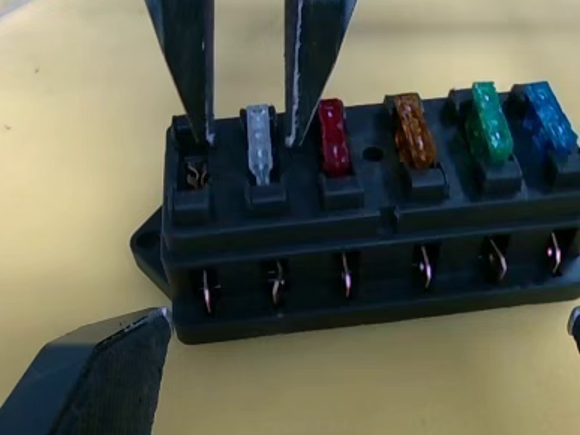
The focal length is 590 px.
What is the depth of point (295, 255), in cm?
12.3
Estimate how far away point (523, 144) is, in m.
0.133
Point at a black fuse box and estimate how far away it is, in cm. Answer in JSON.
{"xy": [391, 240], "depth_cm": 12.5}
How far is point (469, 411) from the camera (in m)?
0.120
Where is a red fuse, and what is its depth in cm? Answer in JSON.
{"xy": [337, 165], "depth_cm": 12.4}
